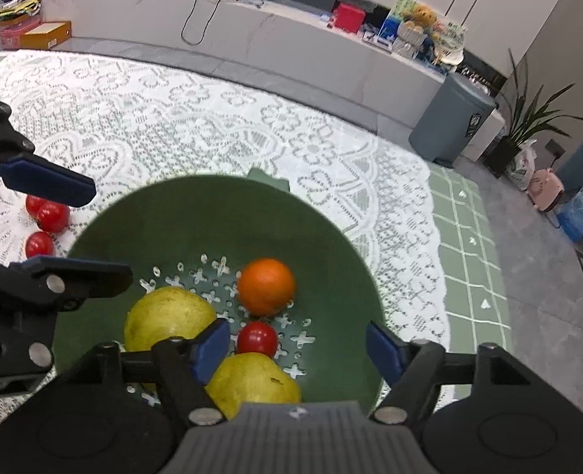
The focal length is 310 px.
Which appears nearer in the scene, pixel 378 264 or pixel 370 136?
pixel 378 264

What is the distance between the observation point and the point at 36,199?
22.2 cm

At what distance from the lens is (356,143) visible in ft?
1.446

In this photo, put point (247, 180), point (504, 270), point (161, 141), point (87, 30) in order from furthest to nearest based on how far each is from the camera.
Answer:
1. point (87, 30)
2. point (504, 270)
3. point (161, 141)
4. point (247, 180)

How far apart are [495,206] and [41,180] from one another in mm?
1654

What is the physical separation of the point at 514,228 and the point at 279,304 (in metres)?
1.526

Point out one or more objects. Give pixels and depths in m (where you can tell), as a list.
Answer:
- pear (169, 317): 0.169 m
- small tomato (258, 338): 0.209 m
- lace cloth (203, 106)
- bowl (203, 203): 0.221 m

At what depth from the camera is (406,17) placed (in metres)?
1.213

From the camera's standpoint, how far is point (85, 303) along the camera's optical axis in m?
0.164

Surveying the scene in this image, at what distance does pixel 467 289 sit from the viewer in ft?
1.097

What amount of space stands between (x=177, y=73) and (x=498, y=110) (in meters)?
1.725

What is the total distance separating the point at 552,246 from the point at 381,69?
4.408ft

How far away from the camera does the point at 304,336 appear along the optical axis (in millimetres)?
243

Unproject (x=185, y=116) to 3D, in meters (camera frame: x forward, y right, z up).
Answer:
(0.377, -0.138, 0.158)

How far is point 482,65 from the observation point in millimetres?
1300

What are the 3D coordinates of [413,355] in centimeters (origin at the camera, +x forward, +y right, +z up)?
(9.6, 4.1, -4.0)

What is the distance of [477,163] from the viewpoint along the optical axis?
1.521 metres

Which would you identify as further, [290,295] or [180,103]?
[180,103]
